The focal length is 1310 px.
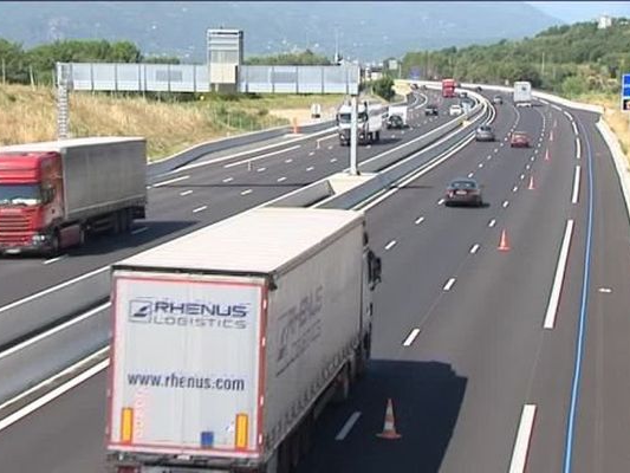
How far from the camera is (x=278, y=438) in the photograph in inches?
560

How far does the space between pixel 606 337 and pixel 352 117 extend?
38.3m

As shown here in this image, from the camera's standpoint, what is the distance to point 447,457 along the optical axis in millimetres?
16962

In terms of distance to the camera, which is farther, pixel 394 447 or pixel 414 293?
pixel 414 293

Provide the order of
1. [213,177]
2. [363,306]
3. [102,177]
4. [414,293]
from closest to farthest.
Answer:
[363,306] < [414,293] < [102,177] < [213,177]

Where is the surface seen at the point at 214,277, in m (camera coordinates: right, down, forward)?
(-1.04, 0.42, 13.50)

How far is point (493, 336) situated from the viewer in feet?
84.6

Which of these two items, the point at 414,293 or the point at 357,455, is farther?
the point at 414,293

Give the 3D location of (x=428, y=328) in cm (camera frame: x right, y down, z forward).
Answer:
(232, 188, 2680)

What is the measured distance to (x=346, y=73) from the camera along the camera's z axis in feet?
235

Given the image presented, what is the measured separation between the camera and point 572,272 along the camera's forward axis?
35128 mm

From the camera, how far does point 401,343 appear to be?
2510cm

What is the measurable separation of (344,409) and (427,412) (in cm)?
124

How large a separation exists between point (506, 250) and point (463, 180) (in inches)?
577

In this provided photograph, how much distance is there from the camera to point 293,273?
14900mm

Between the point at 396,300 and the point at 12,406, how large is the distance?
12.5 m

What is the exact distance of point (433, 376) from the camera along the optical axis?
72.7ft

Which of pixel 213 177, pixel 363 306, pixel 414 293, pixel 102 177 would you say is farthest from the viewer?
pixel 213 177

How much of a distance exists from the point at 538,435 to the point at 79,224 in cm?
2368

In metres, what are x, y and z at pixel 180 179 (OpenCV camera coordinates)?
(-7.01, -2.98, 68.15)

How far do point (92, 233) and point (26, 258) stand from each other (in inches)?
138

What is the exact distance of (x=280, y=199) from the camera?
148 feet

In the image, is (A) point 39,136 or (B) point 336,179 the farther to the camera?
(A) point 39,136
